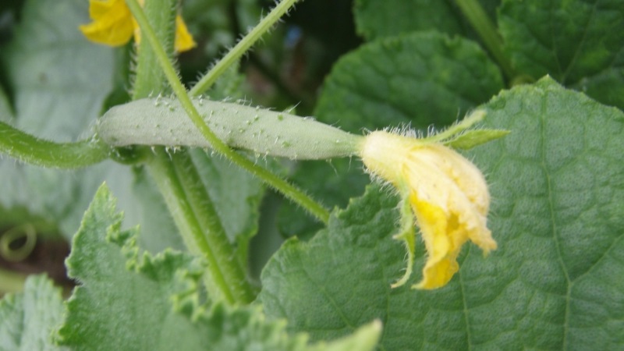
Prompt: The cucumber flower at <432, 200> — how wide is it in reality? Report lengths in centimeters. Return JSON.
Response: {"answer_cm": 1.9}

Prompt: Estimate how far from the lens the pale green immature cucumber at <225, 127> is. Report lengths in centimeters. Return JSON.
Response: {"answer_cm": 23.1}

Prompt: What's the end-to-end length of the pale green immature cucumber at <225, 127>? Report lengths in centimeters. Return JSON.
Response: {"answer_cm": 5.3}

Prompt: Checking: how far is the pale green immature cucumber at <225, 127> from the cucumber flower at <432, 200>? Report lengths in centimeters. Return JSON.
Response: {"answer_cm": 4.8}

